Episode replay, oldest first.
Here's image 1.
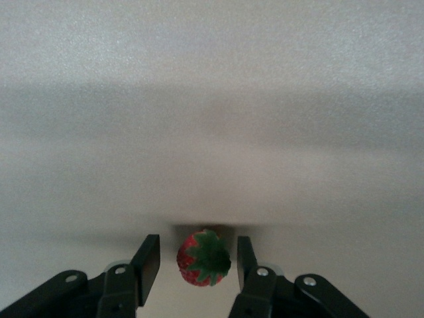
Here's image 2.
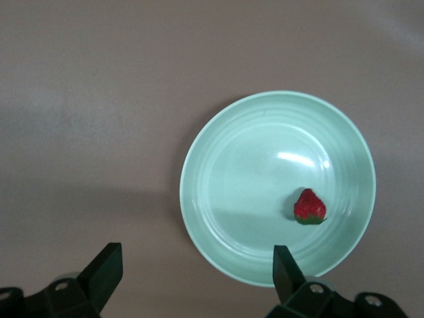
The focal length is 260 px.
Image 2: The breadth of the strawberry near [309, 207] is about 31 mm.
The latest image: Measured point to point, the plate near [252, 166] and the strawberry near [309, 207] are 70 mm apart.
